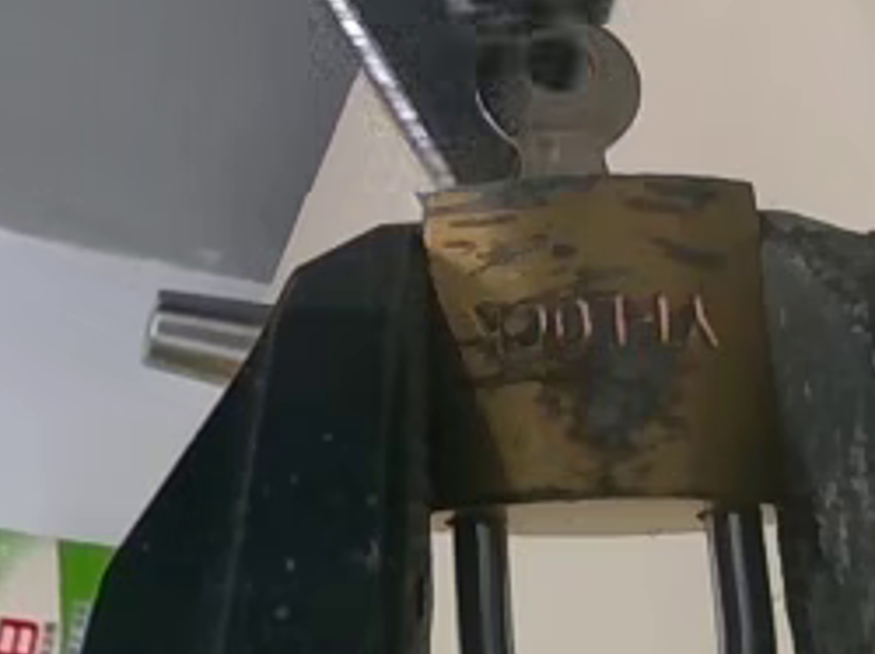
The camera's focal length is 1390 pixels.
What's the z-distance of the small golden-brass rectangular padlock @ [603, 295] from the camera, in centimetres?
approximately 9.0 centimetres

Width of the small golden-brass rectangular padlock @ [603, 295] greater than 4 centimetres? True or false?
false

